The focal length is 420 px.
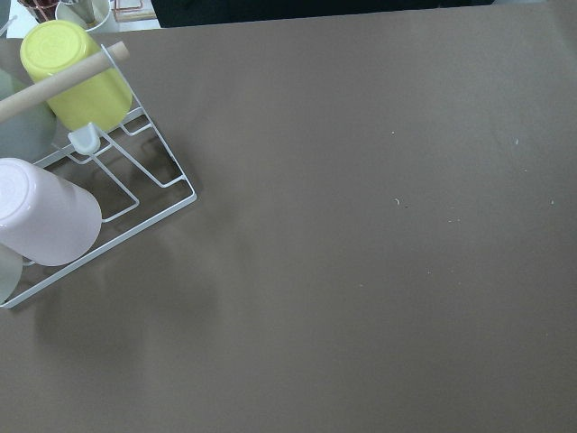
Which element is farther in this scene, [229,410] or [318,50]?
[318,50]

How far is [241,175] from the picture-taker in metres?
0.478

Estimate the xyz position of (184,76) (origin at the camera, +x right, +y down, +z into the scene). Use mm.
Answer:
(-129, -176, 517)

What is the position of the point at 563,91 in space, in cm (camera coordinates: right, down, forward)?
(34.0, -15.8, 51.8)

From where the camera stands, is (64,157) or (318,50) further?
(318,50)

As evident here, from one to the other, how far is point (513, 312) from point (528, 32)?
36.7 centimetres

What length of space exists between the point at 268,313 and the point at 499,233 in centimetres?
26.7

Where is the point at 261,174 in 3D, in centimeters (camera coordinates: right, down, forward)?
(-3.1, -5.1, 47.9)

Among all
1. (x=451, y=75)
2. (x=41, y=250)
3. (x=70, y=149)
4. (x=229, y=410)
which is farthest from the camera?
(x=451, y=75)

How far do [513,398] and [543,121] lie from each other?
32.0 cm

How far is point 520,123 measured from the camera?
1.651ft

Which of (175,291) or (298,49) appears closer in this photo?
(175,291)

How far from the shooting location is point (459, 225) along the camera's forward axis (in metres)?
0.463

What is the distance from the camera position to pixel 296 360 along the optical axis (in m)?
0.418

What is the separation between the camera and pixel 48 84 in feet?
1.024

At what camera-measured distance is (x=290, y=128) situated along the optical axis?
19.58 inches

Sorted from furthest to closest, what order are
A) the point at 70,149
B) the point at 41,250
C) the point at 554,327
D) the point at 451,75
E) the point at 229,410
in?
the point at 451,75 > the point at 70,149 > the point at 554,327 > the point at 229,410 > the point at 41,250

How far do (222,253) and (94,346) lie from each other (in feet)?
0.512

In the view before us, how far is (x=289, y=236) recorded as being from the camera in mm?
457

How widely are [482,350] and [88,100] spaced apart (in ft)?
1.459

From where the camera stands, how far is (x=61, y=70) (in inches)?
12.46

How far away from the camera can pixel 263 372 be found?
414mm

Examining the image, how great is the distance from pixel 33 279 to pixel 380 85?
45.1cm
